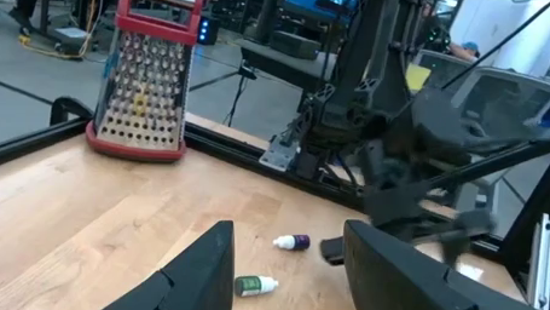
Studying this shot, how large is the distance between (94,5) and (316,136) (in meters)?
4.514

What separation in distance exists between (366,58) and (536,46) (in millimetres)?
5318

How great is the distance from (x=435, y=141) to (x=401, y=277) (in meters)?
0.354

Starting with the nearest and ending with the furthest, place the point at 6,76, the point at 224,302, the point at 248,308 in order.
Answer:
the point at 224,302
the point at 248,308
the point at 6,76

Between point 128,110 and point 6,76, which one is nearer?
point 128,110

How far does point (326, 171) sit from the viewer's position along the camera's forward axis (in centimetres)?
69.8

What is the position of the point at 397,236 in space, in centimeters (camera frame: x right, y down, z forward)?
(12.9, 8.7, 42.4)

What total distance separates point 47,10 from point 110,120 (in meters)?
4.311

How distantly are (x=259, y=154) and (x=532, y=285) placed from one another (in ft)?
1.534

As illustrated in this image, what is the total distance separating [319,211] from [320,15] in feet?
2.200

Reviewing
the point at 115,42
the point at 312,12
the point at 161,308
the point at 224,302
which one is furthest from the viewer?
the point at 312,12

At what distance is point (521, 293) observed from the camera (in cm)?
58.2

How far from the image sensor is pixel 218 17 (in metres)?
5.299

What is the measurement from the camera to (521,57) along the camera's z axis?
4.915 metres

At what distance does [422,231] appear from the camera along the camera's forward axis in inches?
16.41

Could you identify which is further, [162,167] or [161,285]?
[162,167]

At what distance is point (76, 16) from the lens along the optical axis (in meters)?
4.336

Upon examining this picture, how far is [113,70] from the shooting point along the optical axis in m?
0.544

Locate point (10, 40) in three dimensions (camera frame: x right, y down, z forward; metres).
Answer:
(-2.790, -1.204, 3.957)

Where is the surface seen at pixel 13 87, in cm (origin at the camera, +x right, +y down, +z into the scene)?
(-202.2, -52.0, 290.5)

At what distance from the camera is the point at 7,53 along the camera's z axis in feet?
11.643

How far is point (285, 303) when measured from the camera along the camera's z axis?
1.343ft

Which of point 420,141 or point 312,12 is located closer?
point 420,141
